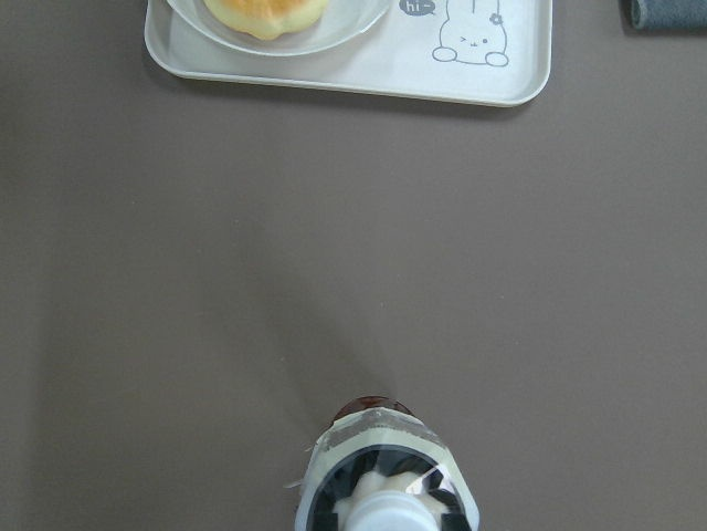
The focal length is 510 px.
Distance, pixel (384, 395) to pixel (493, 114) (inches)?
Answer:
9.0in
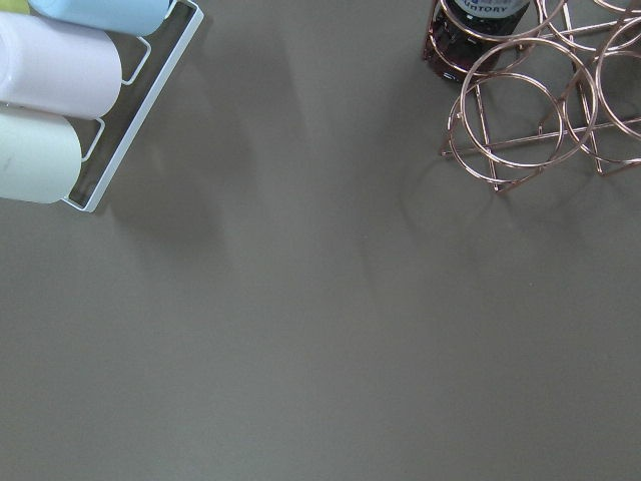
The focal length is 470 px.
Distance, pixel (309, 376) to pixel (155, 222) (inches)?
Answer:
8.2in
